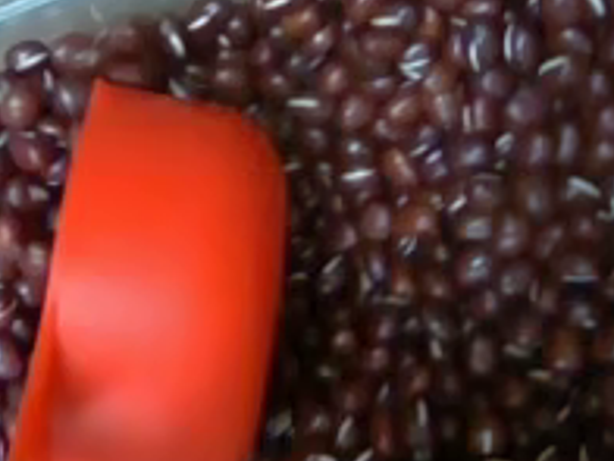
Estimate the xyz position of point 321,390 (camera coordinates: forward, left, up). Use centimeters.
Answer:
(16.4, -0.1, -2.5)

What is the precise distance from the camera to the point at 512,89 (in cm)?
15.7

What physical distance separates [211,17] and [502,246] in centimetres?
5.5

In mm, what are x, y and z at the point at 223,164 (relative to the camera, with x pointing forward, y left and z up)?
(139, 12, 9)

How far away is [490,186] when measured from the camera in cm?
15.8

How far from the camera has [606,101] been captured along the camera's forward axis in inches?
6.12

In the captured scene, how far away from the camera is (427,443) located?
0.531 feet

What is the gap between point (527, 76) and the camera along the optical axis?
0.514 feet

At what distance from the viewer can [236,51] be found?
0.532ft

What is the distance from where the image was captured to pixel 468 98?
0.158 m

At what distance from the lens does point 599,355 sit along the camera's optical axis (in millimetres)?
160

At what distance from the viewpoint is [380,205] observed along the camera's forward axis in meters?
0.161

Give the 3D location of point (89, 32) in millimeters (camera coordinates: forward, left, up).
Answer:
(158, 34, 31)
